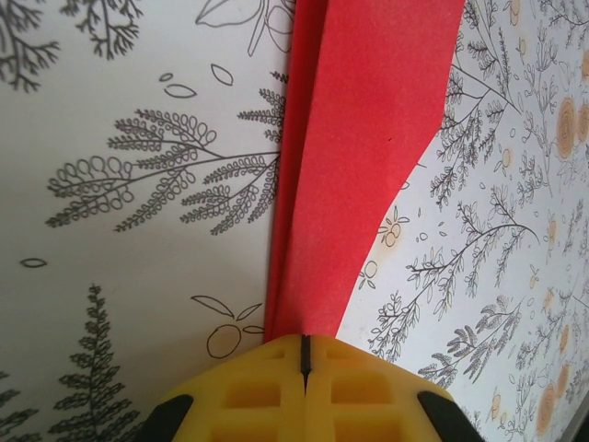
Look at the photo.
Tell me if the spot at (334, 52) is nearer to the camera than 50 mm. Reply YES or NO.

NO

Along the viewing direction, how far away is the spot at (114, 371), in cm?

Around 6.7 cm.

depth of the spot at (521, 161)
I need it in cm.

The spot at (521, 161) sits about 18.7 cm away.

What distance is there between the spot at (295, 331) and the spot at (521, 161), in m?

That's roughly 0.161 m.

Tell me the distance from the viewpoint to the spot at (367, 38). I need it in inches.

I'd estimate 3.8 in.

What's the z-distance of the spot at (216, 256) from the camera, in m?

Somewhere near 0.078 m.

